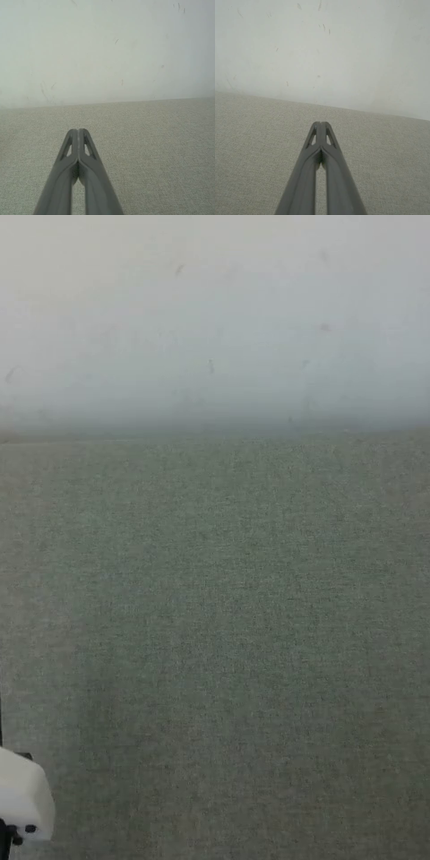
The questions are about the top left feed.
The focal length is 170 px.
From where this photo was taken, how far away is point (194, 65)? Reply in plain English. Seen from the camera, point (194, 65) lies at a depth of 59.6 centimeters.
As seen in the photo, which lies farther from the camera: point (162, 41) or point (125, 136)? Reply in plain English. Of point (162, 41) and point (125, 136), the camera is farther from point (162, 41).
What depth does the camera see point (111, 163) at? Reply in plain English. The scene depth at point (111, 163) is 26.2 centimeters.
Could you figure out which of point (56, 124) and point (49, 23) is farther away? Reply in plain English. When point (56, 124) and point (49, 23) are compared by camera distance, the farther is point (49, 23).
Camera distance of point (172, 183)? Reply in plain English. Point (172, 183) is at a depth of 23.8 centimeters.
